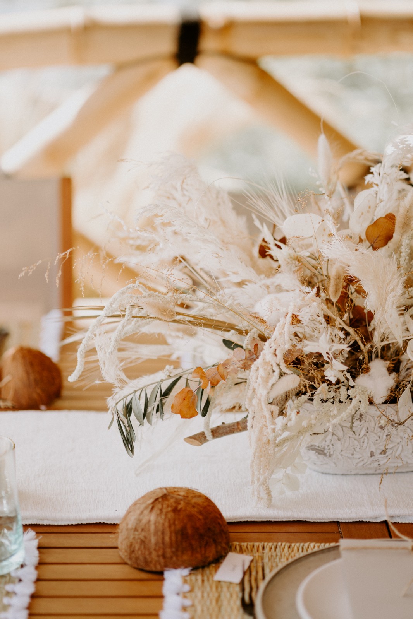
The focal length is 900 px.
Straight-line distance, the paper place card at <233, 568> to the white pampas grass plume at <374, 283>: 12.7 inches.
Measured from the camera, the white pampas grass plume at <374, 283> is 36.9 inches away.
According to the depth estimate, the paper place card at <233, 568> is 34.6 inches from the camera.
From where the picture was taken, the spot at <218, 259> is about 40.2 inches away.
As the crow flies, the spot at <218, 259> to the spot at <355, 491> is 12.3 inches.
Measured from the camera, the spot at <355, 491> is 40.9 inches away.
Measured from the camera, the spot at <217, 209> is 43.9 inches away.
